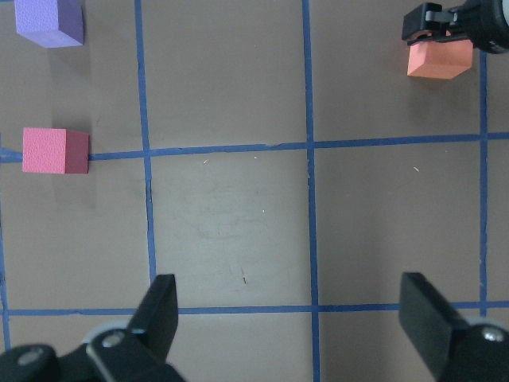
Is the orange block further left than the gripper is?
(A) No
(B) Yes

(A) No

What is the up/down distance the TCP must travel in the tool frame to align with the orange block?
(A) 13 cm up
(B) 13 cm down

(A) 13 cm up

How far to go forward till I'm level with the orange block?
(A) 19 cm
(B) 33 cm

(B) 33 cm

